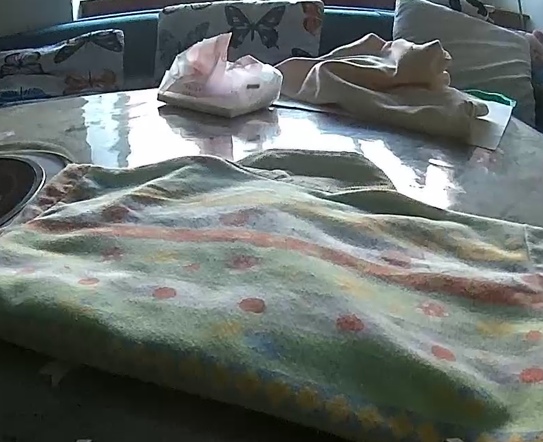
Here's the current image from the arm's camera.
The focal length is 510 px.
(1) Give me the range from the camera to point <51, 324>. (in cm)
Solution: 17.9 cm, roughly.
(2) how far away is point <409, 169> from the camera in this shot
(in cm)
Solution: About 38.2 cm from the camera.
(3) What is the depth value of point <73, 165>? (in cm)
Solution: About 31.6 cm.
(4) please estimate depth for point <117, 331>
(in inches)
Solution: About 6.8 in from the camera.
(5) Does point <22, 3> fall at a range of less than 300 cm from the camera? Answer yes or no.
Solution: yes
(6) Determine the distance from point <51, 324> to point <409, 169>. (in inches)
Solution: They're about 11.3 in apart.
